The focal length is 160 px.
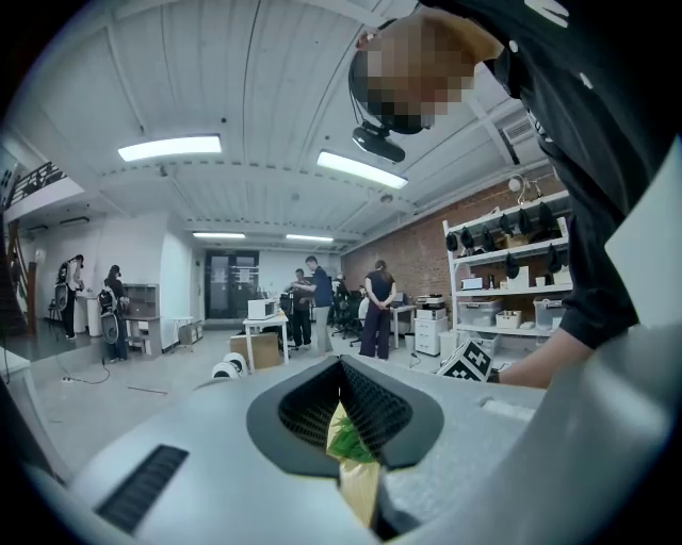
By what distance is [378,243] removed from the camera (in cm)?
428.0

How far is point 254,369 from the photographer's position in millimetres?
1893

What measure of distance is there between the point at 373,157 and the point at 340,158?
2.359 ft

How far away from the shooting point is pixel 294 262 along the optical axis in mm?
5428

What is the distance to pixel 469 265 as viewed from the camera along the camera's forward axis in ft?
6.968

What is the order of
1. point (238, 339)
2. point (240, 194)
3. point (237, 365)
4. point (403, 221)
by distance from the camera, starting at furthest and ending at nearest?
point (403, 221)
point (240, 194)
point (238, 339)
point (237, 365)

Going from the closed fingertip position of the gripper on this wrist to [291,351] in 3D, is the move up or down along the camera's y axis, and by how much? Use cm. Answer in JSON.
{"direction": "down", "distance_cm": 142.5}

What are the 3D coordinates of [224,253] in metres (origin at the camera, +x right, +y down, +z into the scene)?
(-3.890, -0.702, 4.747)

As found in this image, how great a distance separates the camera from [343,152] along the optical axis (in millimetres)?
1823

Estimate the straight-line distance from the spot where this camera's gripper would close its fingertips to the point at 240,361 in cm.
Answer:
215.8

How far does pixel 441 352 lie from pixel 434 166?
2.865 meters

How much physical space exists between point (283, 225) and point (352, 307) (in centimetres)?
270.8

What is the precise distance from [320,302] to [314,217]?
2149 millimetres

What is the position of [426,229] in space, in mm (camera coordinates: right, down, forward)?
(1739, -905, 2926)

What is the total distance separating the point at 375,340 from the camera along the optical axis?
2.475 metres

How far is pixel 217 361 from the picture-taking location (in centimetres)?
217.4

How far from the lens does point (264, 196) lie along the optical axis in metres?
2.685

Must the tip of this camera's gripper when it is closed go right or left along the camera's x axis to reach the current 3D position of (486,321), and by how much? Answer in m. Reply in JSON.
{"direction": "right", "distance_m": 1.745}

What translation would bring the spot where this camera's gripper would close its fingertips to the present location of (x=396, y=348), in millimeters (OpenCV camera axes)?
(1061, 1332, 2648)

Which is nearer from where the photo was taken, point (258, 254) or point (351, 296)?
point (351, 296)

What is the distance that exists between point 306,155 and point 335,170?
507mm

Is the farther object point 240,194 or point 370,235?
point 370,235

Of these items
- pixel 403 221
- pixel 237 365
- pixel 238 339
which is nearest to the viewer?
pixel 237 365

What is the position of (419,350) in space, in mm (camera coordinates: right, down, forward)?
(1363, 1308, 2444)

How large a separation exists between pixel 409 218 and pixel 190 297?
591.4 centimetres

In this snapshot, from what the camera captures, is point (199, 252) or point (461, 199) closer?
point (461, 199)

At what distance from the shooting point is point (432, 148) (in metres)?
1.648
